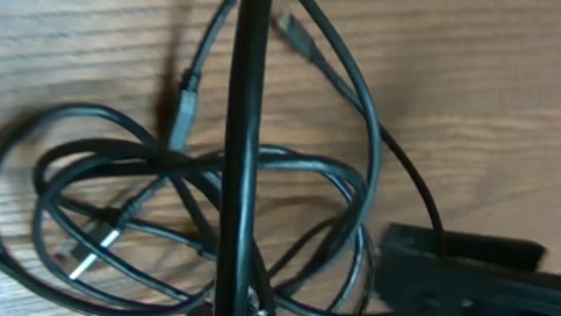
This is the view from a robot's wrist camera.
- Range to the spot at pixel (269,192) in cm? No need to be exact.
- 29 cm
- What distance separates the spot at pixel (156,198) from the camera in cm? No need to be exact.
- 25 cm
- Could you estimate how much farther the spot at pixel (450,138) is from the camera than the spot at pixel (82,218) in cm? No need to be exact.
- 15 cm
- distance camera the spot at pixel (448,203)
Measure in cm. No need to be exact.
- 41 cm
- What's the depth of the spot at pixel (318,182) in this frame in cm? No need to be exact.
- 31 cm
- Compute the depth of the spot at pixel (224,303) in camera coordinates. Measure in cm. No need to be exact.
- 8 cm
